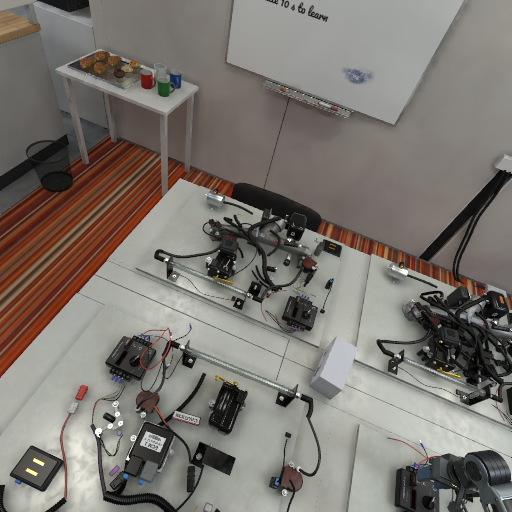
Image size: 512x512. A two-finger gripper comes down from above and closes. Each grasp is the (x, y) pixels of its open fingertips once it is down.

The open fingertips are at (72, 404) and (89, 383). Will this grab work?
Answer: No

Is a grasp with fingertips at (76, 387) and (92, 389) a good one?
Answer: Yes

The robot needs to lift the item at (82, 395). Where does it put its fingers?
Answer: [[73, 391], [90, 394]]

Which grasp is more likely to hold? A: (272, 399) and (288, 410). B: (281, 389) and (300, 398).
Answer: B

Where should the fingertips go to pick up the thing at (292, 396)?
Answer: [[289, 407], [294, 381]]

